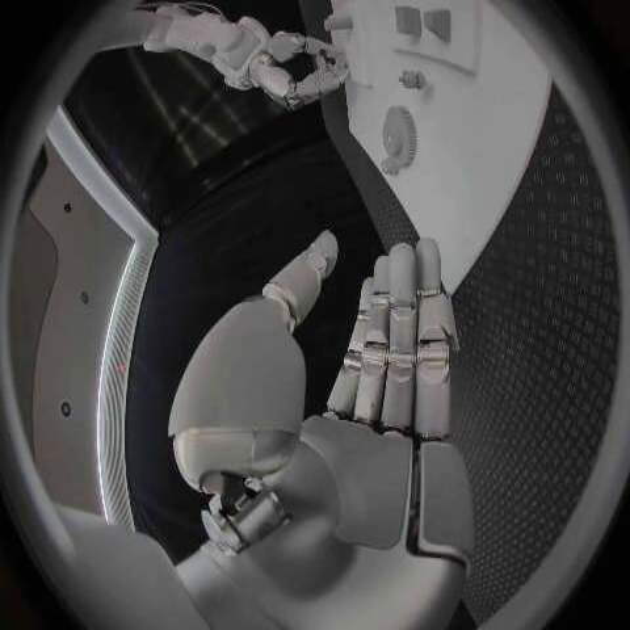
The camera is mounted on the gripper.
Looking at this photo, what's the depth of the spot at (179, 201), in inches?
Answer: About 49.9 inches.
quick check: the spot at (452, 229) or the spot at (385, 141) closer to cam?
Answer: I'd say the spot at (452, 229).
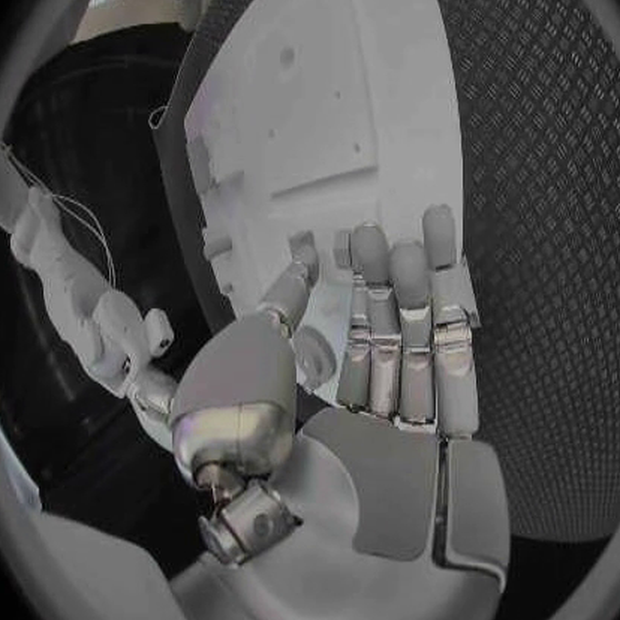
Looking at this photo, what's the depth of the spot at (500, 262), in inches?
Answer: About 3.4 inches.
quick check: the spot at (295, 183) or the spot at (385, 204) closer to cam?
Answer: I'd say the spot at (385, 204).
